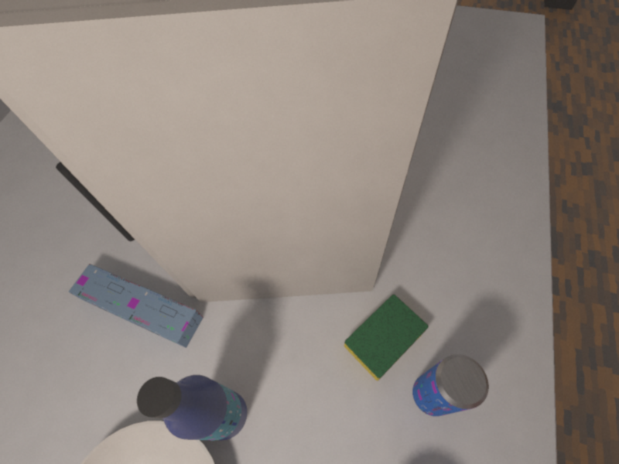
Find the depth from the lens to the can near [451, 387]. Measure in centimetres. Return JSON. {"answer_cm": 38.6}
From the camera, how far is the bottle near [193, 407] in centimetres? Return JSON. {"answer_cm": 34.6}
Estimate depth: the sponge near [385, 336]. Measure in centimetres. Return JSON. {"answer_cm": 51.8}
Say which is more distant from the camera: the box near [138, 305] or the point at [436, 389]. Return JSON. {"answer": "box near [138, 305]"}
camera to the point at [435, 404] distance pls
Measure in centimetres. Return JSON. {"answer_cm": 42.5}
